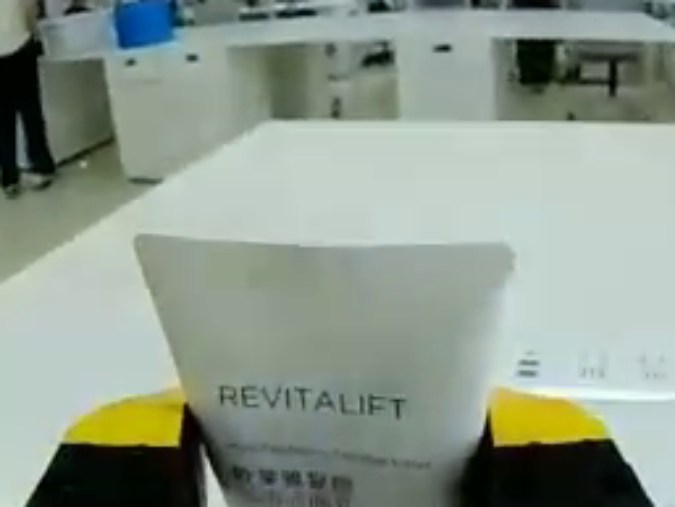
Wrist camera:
Which is further into the scene, point (93, 384) or point (106, 269)?
point (106, 269)
i need the depth for point (355, 24)
258.8 cm
Less than 10 cm from the camera: is that where point (271, 382) is?
yes
